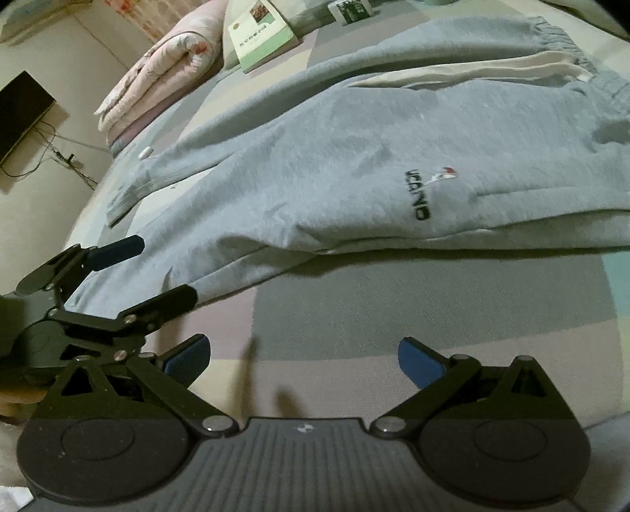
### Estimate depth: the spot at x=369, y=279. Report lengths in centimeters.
18.3

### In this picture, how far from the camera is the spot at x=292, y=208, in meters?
0.201

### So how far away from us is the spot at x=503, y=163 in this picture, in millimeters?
122

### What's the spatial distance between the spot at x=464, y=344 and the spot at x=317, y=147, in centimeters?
20.2

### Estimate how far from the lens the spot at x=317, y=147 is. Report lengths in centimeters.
24.8

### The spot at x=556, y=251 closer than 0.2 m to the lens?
Yes.

